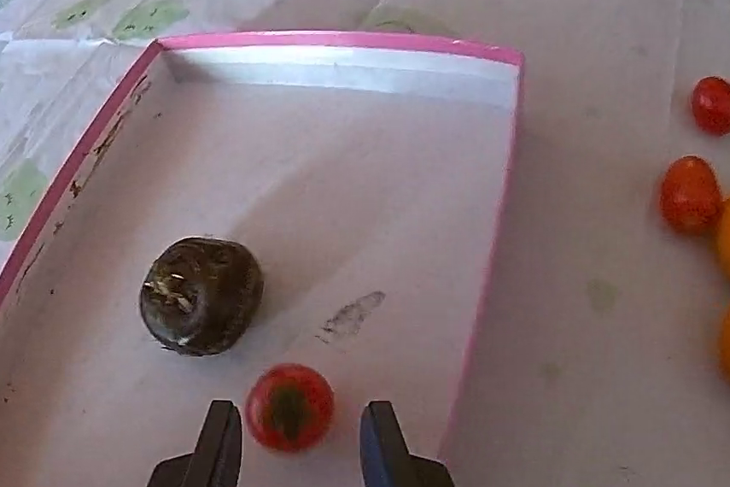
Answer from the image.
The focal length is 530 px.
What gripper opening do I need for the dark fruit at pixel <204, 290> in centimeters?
4.1 cm.
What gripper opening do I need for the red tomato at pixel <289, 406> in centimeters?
2.6 cm.
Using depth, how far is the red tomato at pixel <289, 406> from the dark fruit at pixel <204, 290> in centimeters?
4.9 cm.
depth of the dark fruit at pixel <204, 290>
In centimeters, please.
17.1 cm.
